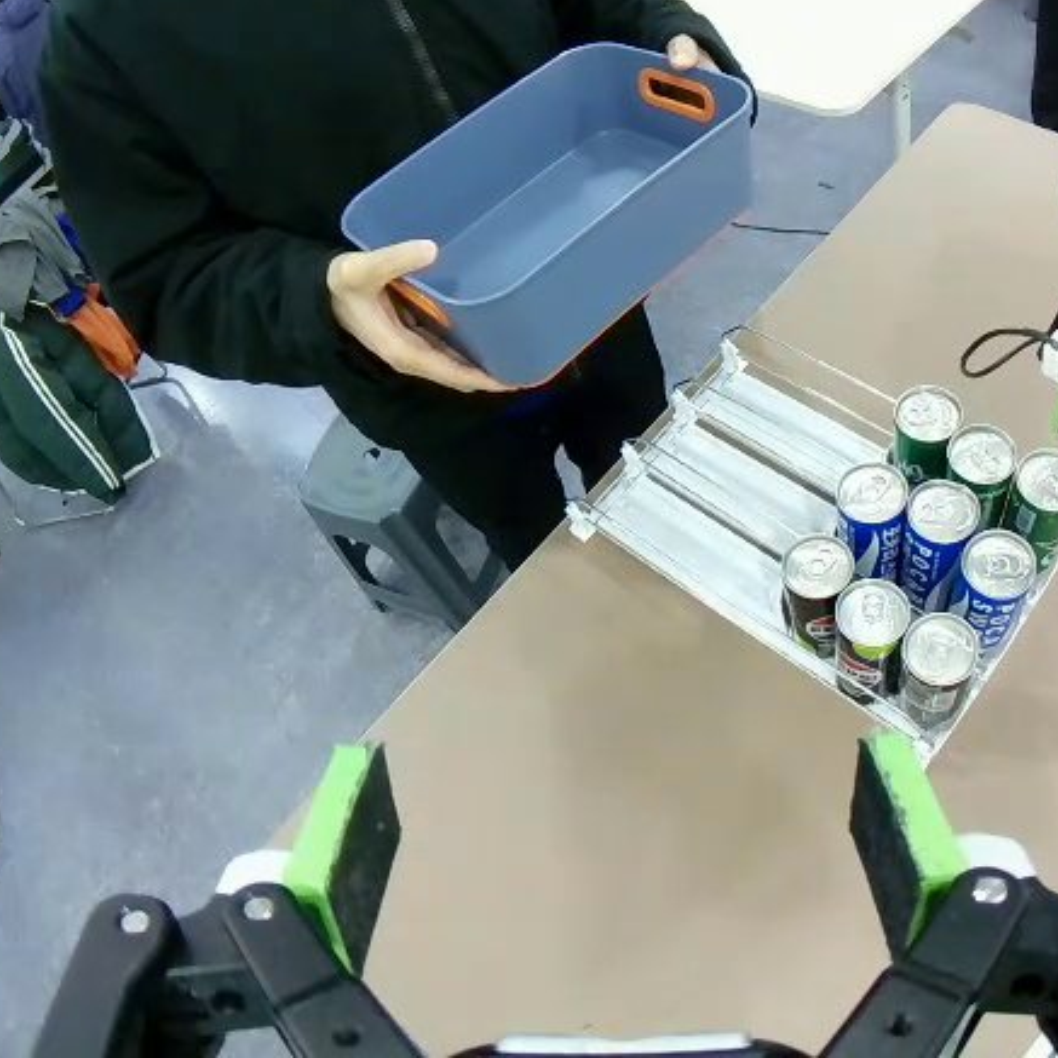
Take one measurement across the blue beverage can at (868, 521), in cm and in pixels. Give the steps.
Real span ≈ 4.6 cm
Opposite edges: (838, 521), (904, 521)
Apparent span = 904 - 838 = 66 px
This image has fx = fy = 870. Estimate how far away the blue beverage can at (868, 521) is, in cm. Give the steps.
Depth = focal length · real span / apparent span = 870 · 4.6 / 66 = 60.6 cm
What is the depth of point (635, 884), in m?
0.62
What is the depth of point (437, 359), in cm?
57.3
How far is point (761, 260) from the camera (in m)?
2.18
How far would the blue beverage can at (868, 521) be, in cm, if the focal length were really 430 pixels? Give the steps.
Depth = focal length · real span / apparent span = 430 · 4.6 / 66 = 30.0 cm
